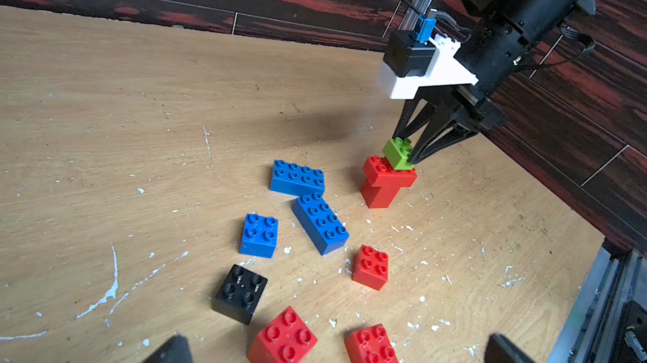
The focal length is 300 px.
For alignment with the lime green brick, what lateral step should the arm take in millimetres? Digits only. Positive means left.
-83
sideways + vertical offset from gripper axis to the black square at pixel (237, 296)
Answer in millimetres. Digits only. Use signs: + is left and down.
[68, 94]
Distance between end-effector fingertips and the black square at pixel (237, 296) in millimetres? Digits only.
157
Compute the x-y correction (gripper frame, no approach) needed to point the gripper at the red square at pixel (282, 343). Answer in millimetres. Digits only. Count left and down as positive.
[30, 100]
